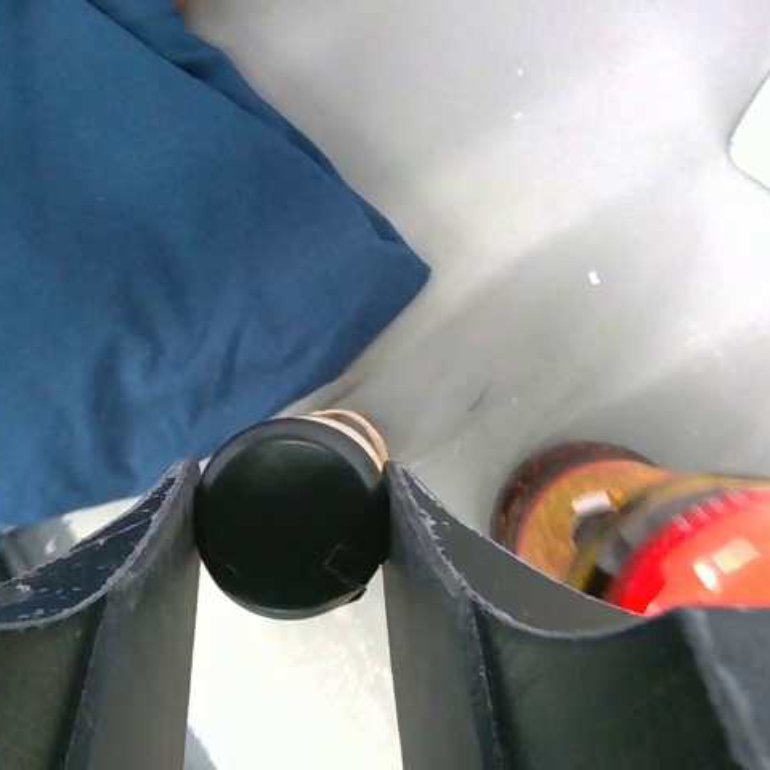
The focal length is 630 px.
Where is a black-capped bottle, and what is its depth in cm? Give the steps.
Pixel: (289, 517)
Opposite edges: (289, 417), (294, 617)
Span in the image = sqrt((294 - 289)**2 + (617 - 417)**2) = 200 px
Actual span ~ 4.1 cm
Depth = focal length * actual span / span in the image = 630 * 4.1 / 200 = 12.9 cm
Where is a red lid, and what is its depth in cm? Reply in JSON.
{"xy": [722, 554], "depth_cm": 10.2}
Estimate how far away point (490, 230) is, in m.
0.24
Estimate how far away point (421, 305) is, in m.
0.24
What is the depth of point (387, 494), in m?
0.13
